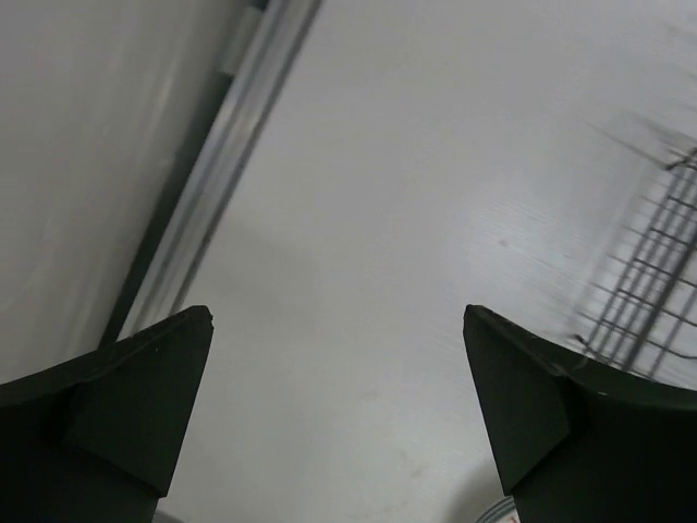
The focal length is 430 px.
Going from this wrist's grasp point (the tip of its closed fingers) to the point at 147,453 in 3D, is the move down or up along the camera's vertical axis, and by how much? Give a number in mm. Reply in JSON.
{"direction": "down", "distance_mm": 30}

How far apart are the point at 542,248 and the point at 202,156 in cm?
34.6

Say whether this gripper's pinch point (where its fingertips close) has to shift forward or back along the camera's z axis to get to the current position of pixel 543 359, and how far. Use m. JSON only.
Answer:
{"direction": "back", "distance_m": 0.057}

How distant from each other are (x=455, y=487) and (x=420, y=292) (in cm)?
19.9

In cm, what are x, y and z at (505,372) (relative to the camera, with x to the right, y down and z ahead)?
(4.0, 2.7, 11.0)

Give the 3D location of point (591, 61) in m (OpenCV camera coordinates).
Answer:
(0.219, -0.188, 0.384)

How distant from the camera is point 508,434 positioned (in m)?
0.11

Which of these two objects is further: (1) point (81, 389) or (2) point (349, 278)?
(2) point (349, 278)

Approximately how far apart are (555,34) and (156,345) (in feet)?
1.41

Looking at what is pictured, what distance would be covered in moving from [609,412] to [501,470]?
2.32 inches

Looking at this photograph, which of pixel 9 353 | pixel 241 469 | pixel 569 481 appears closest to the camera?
pixel 569 481

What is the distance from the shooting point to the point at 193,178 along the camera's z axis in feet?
1.42

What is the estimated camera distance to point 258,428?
16.82 inches

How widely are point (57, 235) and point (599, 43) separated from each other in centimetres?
49.7

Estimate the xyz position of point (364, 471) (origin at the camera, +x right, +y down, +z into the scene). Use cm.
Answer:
(1.3, 20.4, 42.5)

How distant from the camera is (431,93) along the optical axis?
39.3 centimetres

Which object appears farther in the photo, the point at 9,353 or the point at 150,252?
the point at 150,252

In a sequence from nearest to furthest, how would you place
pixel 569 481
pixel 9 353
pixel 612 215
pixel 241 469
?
pixel 569 481
pixel 9 353
pixel 612 215
pixel 241 469

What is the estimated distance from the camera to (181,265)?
425mm

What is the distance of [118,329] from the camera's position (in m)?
0.47

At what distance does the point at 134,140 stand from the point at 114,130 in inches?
1.26

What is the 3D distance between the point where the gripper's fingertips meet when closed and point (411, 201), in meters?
0.27

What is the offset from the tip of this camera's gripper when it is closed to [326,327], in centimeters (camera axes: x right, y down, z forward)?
(-1.9, 4.2, 26.6)

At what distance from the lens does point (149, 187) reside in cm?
43.8

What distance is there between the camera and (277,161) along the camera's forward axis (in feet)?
1.33

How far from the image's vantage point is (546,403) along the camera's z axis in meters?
0.09
